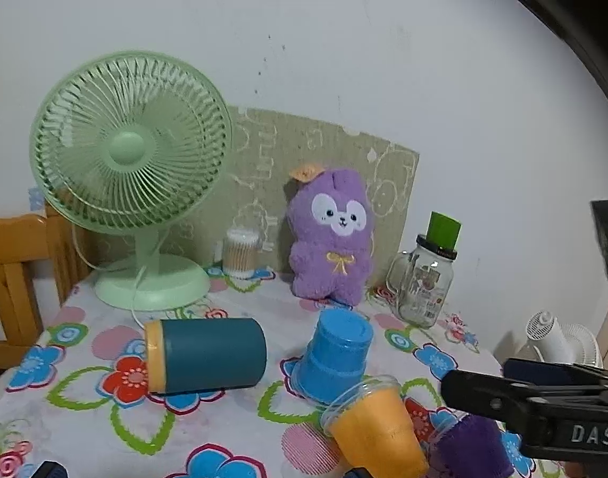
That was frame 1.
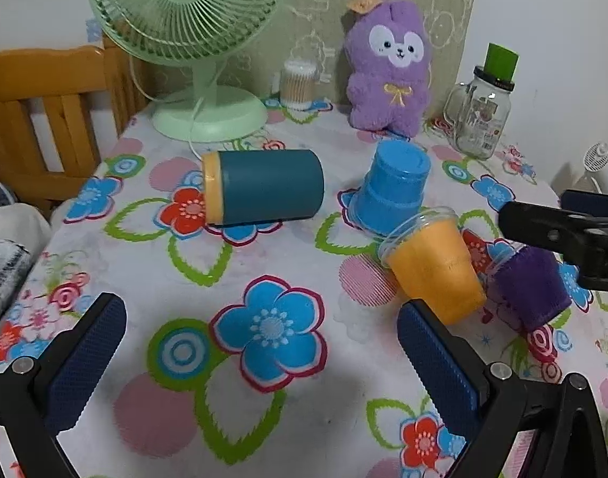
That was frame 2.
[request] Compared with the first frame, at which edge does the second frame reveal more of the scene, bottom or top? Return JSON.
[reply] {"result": "bottom"}
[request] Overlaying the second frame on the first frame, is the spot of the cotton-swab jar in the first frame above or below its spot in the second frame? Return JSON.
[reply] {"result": "below"}
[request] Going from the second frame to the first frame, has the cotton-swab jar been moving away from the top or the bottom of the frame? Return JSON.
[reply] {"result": "the top"}
